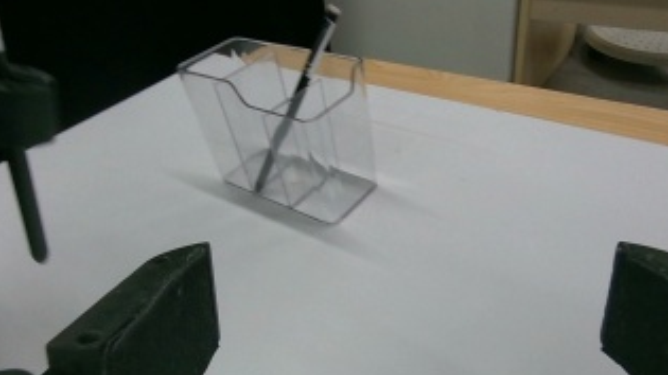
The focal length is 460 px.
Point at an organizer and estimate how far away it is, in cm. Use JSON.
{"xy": [261, 73], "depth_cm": 34.9}
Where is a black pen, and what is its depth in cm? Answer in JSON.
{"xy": [334, 11], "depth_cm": 29.4}
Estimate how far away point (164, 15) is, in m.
1.080
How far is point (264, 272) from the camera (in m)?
0.307
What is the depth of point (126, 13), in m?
1.013
